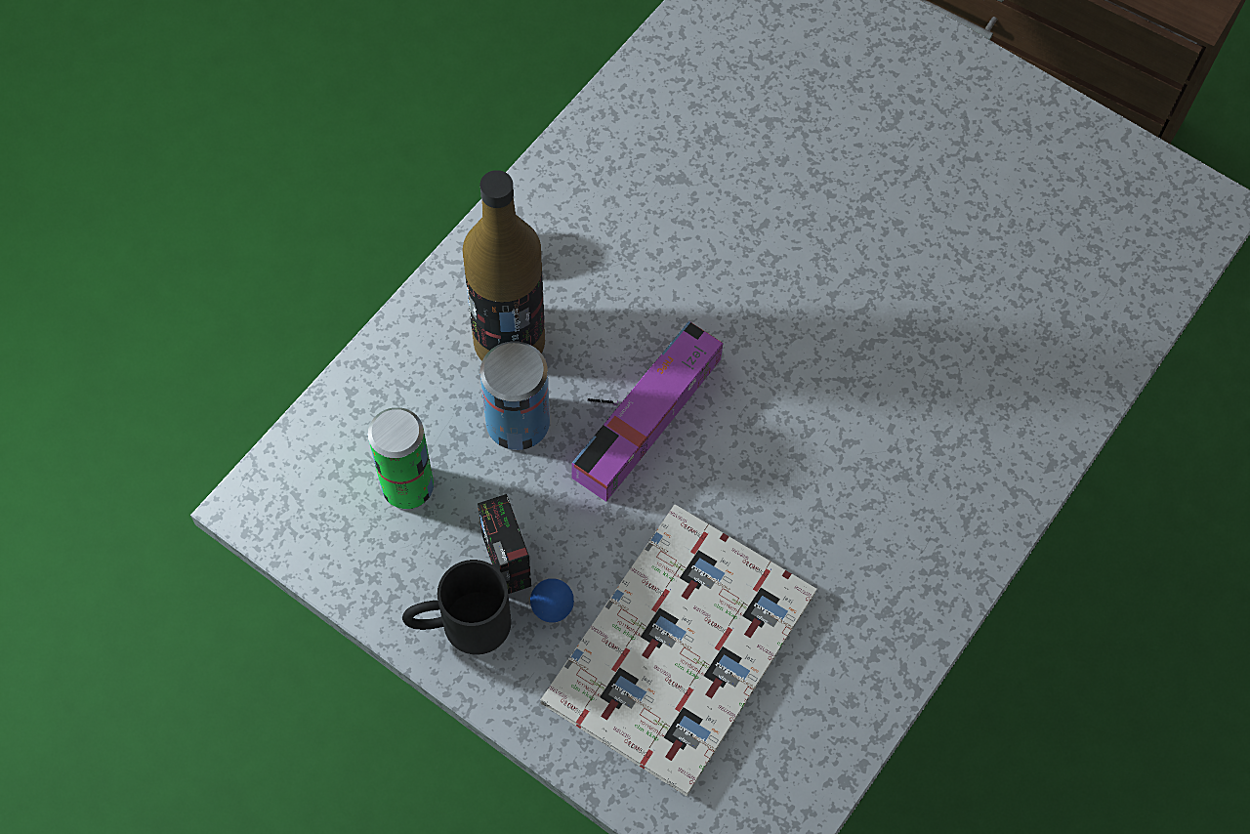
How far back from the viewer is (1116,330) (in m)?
1.927

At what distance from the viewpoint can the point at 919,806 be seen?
7.642ft

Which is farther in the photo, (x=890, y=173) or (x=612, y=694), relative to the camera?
(x=890, y=173)

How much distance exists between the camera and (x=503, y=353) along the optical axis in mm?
1764

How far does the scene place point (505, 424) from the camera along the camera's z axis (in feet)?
5.891

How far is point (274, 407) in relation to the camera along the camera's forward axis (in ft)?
8.391

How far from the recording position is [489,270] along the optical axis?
1.715 metres

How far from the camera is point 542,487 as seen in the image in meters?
1.836

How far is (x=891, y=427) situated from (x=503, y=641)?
46.1 centimetres

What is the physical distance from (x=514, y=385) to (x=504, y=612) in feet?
0.724

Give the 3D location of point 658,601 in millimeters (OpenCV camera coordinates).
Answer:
(33, 181, 1771)

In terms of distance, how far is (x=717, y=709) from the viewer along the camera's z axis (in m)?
1.725

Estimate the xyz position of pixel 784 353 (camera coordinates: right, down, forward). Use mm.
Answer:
(169, -68, 1908)

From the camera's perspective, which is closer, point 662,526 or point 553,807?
point 662,526

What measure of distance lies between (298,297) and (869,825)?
110.4cm

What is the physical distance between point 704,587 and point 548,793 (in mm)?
658
